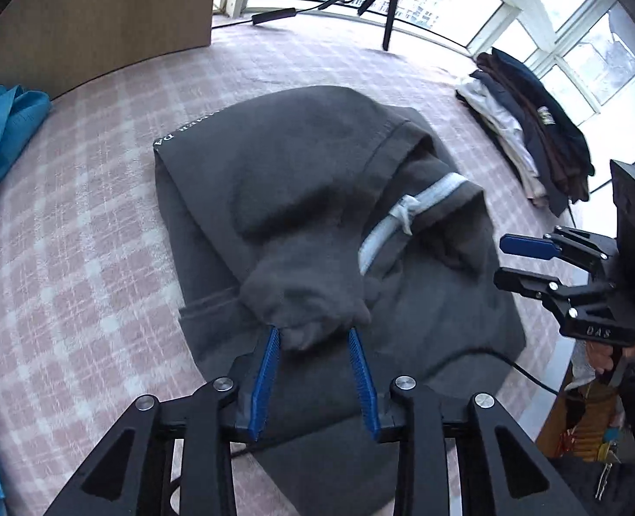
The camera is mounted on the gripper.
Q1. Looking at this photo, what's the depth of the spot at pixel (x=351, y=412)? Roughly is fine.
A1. 14 centimetres

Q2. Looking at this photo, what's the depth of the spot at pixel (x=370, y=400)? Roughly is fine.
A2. 7 centimetres

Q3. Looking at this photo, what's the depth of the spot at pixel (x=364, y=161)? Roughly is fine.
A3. 15 centimetres

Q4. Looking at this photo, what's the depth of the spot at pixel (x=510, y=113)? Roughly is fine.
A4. 29 centimetres

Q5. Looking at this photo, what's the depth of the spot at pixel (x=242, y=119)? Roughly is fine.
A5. 16 centimetres

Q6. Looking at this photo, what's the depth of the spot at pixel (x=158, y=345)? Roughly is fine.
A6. 14 centimetres

